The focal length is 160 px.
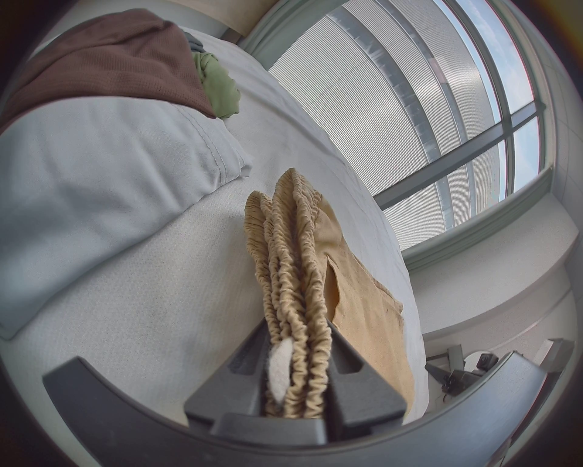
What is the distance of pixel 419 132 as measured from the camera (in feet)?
2.79

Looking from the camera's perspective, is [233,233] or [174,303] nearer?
[174,303]

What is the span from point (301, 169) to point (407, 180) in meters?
1.35

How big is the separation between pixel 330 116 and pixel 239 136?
1032mm

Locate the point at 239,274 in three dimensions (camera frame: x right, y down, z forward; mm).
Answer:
(-39, 30, 113)

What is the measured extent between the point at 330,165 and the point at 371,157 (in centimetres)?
87.3

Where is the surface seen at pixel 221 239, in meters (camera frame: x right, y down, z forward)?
(-0.053, 0.003, 0.114)

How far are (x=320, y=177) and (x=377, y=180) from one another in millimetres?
1147

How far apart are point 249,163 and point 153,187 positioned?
0.10 meters

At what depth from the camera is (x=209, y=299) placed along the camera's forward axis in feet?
0.29

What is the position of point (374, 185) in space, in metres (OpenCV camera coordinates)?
(0.716, -0.425, 1.240)

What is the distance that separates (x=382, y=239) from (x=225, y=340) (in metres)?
0.67

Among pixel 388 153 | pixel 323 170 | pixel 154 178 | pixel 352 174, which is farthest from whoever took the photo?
pixel 388 153

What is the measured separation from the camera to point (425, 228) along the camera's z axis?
1.33 m

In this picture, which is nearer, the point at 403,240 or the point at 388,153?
the point at 388,153

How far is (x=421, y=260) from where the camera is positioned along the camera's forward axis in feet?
4.80

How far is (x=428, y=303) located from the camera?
129.5 cm

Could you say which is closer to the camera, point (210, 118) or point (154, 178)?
point (154, 178)

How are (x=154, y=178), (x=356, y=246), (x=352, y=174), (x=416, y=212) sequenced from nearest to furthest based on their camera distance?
1. (x=154, y=178)
2. (x=356, y=246)
3. (x=352, y=174)
4. (x=416, y=212)

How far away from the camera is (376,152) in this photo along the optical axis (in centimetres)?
103.5

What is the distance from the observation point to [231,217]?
0.421ft

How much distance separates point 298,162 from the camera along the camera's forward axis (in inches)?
11.14

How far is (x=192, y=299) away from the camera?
3.23 inches
